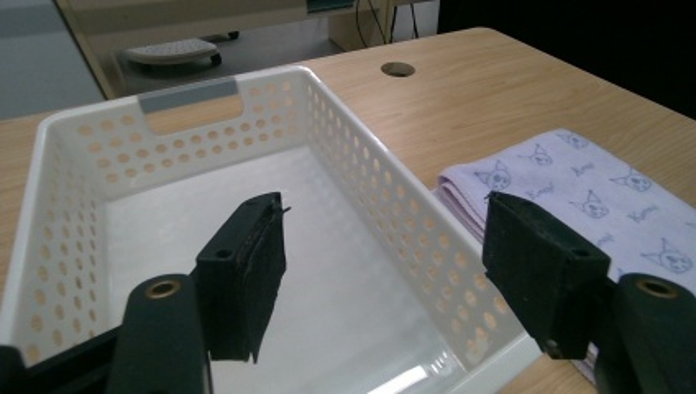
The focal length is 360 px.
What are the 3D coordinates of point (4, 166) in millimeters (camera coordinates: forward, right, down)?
(348, -338, -30)

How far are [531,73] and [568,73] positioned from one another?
0.057 m

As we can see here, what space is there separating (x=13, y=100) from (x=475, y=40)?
52.49 inches

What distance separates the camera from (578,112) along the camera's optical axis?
0.435 m

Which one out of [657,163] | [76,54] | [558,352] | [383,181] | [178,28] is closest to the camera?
[558,352]

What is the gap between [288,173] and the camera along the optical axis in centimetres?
34.3

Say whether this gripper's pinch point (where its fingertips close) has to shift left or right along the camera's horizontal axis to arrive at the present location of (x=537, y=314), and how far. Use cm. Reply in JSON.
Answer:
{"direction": "right", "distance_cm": 3.1}

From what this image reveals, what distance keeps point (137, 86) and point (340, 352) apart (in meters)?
1.810

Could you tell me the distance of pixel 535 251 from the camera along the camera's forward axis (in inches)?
3.04

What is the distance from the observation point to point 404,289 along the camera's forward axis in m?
0.253

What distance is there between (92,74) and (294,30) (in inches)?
49.79

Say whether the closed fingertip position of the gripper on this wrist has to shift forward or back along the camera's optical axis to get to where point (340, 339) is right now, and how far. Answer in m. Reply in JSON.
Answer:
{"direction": "forward", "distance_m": 0.115}

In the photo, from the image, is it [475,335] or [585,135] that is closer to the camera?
[475,335]

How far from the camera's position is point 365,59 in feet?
1.756

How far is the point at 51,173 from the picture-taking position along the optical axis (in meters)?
0.233

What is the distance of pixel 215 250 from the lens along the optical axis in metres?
0.071

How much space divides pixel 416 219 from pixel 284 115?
0.609ft

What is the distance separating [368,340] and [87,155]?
0.856 feet

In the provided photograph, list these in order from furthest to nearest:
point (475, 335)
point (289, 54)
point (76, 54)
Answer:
point (289, 54) → point (76, 54) → point (475, 335)

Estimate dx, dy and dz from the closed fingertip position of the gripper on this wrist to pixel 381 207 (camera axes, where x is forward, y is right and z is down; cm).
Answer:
(14.7, 1.5, 0.0)

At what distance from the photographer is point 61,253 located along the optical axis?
8.16 inches

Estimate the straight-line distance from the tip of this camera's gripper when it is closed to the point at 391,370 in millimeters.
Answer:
142

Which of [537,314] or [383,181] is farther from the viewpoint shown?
[383,181]

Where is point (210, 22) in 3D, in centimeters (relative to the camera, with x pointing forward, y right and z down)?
(129.4, -50.2, -64.1)

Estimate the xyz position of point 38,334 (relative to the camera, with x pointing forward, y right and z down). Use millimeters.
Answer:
(162, -142, 63)

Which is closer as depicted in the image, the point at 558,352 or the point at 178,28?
the point at 558,352

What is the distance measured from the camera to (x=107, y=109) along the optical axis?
0.274 meters
